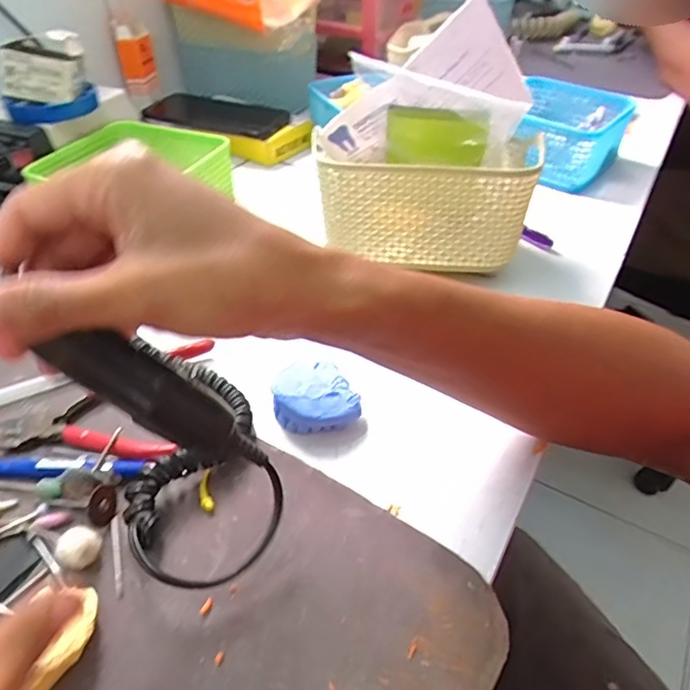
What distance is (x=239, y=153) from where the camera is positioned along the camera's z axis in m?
0.60

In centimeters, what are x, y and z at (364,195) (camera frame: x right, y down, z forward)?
(1.4, -10.6, 38.9)

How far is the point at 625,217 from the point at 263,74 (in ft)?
1.42

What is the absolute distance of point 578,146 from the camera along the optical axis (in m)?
0.53

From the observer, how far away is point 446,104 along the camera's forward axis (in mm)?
397

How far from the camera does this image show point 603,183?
55.8cm

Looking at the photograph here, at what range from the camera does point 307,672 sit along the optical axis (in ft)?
0.76

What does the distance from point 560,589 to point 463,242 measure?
385mm

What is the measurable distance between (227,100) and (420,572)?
1.952 ft

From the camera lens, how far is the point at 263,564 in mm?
264

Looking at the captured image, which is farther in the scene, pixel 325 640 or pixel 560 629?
pixel 560 629

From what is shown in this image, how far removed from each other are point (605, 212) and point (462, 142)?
24.9cm

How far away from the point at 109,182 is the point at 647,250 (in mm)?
965

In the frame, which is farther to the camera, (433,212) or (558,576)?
(558,576)

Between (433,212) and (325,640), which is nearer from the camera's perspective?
(325,640)

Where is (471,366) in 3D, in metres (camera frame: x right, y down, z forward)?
(0.060, 0.010, 0.260)

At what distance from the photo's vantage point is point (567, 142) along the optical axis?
52.7cm

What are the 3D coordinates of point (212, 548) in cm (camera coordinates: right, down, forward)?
(-6.6, 10.1, 27.2)

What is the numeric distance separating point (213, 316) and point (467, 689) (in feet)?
0.60

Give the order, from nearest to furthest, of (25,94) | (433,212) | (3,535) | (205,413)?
(205,413) < (3,535) < (433,212) < (25,94)

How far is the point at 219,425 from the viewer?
0.24 metres

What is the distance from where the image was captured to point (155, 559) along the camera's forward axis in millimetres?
265

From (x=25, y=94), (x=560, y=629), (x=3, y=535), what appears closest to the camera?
(x=3, y=535)
